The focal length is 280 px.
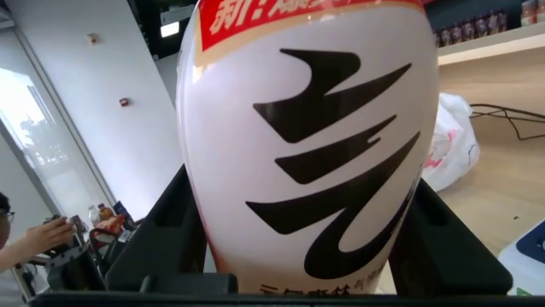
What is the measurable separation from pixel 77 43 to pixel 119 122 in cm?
100.8

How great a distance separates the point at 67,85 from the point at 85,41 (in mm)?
562

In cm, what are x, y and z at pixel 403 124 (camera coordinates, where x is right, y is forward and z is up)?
(2.9, 6.1, 0.6)

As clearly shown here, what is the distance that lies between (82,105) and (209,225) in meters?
4.04

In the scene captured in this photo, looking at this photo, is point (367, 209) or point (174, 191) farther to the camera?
point (174, 191)

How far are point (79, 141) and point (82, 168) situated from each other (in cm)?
33.0

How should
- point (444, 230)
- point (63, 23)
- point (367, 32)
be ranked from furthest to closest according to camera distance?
point (63, 23) > point (444, 230) > point (367, 32)

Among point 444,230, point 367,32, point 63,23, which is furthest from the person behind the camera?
point 63,23

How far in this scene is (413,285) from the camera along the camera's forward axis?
0.08 metres

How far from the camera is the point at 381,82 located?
0.06 m

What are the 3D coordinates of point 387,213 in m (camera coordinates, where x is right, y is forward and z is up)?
(0.029, 0.071, -0.015)

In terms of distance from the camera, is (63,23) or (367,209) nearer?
(367,209)

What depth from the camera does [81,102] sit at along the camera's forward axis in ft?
10.95

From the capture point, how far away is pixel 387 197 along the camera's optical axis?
0.07 metres

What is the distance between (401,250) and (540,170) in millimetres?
468

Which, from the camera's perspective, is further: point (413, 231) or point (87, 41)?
point (87, 41)

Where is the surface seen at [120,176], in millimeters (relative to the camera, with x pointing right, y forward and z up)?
(-2004, 3624, -306)

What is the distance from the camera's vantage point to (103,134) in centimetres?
348.3

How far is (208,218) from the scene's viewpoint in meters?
0.08

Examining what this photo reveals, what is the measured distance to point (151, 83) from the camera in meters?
3.58

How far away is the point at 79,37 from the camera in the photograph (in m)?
3.22

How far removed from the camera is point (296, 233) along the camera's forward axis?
69 mm

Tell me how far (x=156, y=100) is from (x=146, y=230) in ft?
12.85
